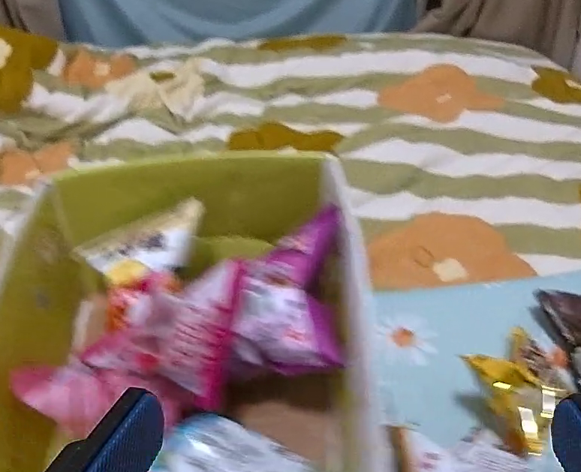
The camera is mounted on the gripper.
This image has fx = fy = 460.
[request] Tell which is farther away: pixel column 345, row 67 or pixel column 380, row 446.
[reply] pixel column 345, row 67
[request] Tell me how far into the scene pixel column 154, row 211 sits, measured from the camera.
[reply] 385 mm
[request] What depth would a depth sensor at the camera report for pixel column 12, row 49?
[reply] 906 mm
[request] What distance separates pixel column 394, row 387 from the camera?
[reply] 348 mm
